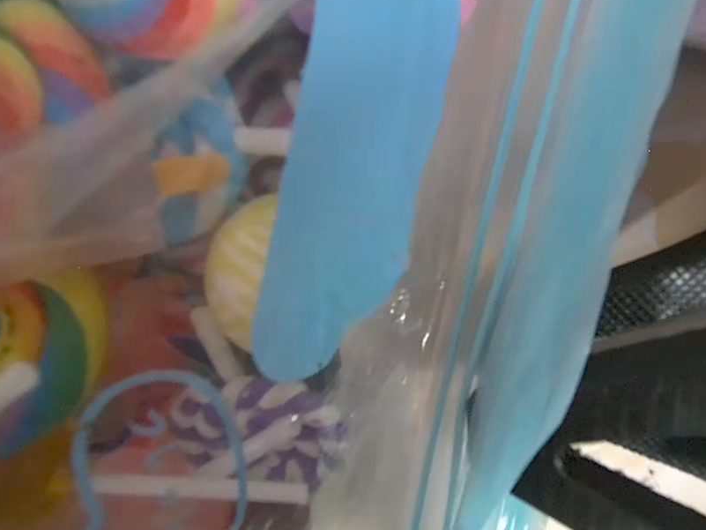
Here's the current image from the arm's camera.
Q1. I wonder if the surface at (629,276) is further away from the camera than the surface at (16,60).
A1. Yes

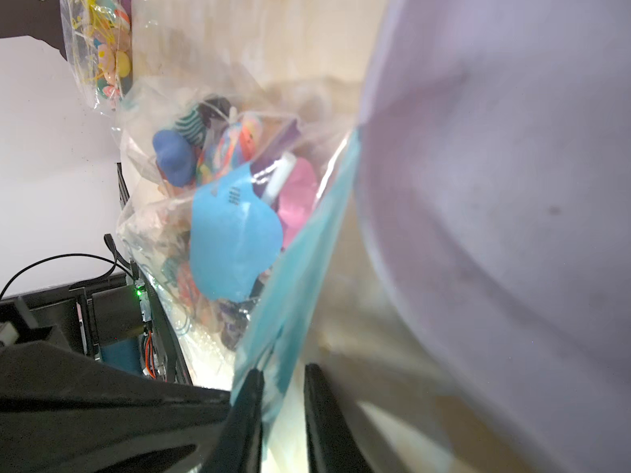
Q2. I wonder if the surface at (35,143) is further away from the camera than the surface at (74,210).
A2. No

